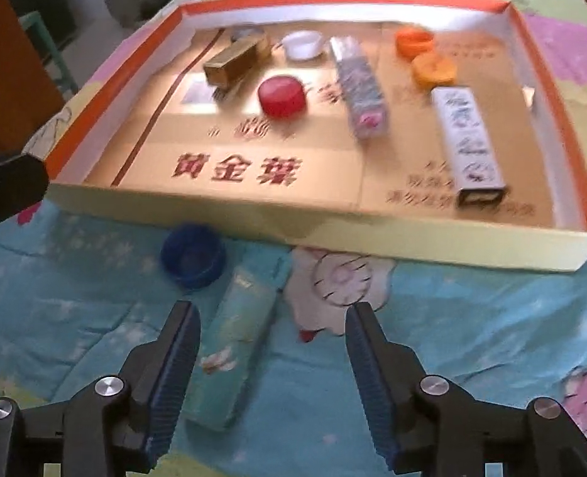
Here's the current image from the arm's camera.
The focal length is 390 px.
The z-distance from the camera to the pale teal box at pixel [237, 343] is 0.15 m.
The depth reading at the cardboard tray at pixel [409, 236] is 0.15 m.
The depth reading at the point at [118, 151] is 0.24 m.
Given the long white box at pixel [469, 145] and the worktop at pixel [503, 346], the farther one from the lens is the long white box.
